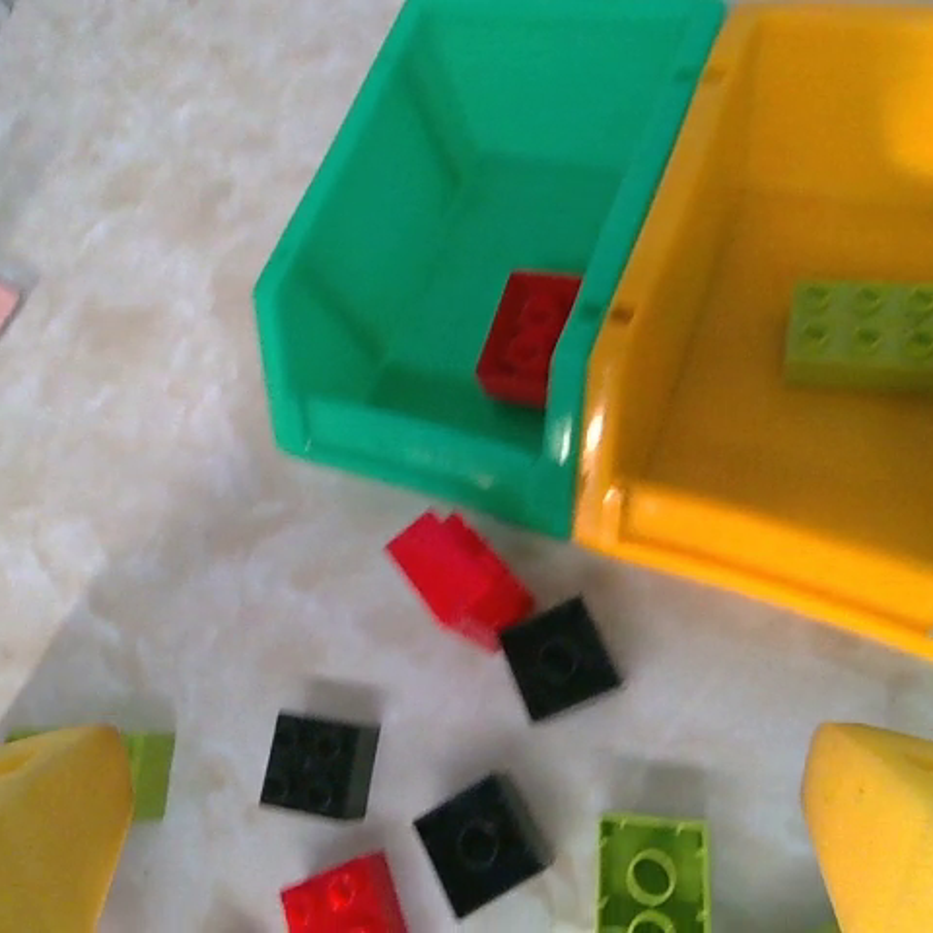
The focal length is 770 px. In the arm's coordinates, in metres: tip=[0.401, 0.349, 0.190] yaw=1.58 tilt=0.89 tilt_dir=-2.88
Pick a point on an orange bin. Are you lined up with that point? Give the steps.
Orange bin: at (755, 514)
Spot straight below the gripper: (626, 785)
Offset right in the picture ≈ 0.048 m
Offset up in the picture ≈ 0.072 m
Picture right, in the arm's axes = (cos(yaw), sin(yaw)) = (cos(1.58), sin(1.58)) = (-0.009, 1.000)
Picture up, in the arm's axes = (-sin(yaw), cos(yaw)) = (-1.000, -0.009)
Move = offset right * picture right + offset up * picture up = 0.048 * (-0.009, 1.000) + 0.072 * (-1.000, -0.009) = (-0.072, 0.047) m
Goal = tip + move = (0.401, 0.349) + (-0.072, 0.047) = (0.329, 0.396) m
Length of the move = sqrt((-0.072)^2 + 0.047^2) = 0.086 m
Lined up (within 0.02 m)? 0.086 >= 0.02, so no
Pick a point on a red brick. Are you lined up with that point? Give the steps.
Red brick: at (525, 337)
Spot straight below the gripper: (626, 785)
Offset right in the picture ≈ -0.021 m
Offset up in the picture ≈ 0.155 m
Picture right, in the arm's axes = (cos(yaw), sin(yaw)) = (cos(1.58), sin(1.58)) = (-0.009, 1.000)
Picture up, in the arm's axes = (-sin(yaw), cos(yaw)) = (-1.000, -0.009)
Move = offset right * picture right + offset up * picture up = -0.021 * (-0.009, 1.000) + 0.155 * (-1.000, -0.009) = (-0.155, -0.022) m
Goal = tip + move = (0.401, 0.349) + (-0.155, -0.022) = (0.246, 0.327) m
Length of the move = sqrt((-0.155)^2 + (-0.022)^2) = 0.157 m
Lined up (within 0.02 m)? 0.157 >= 0.02, so no
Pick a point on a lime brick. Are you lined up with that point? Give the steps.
Lime brick: at (895, 337)
Spot straight below the gripper: (626, 785)
Offset right in the picture ≈ 0.101 m
Offset up in the picture ≈ 0.134 m
Picture right, in the arm's axes = (cos(yaw), sin(yaw)) = (cos(1.58), sin(1.58)) = (-0.009, 1.000)
Picture up, in the arm's axes = (-sin(yaw), cos(yaw)) = (-1.000, -0.009)
Move = offset right * picture right + offset up * picture up = 0.101 * (-0.009, 1.000) + 0.134 * (-1.000, -0.009) = (-0.135, 0.100) m
Goal = tip + move = (0.401, 0.349) + (-0.135, 0.100) = (0.266, 0.449) m
Length of the move = sqrt((-0.135)^2 + 0.100^2) = 0.168 m
Lined up (within 0.02 m)? 0.168 >= 0.02, so no
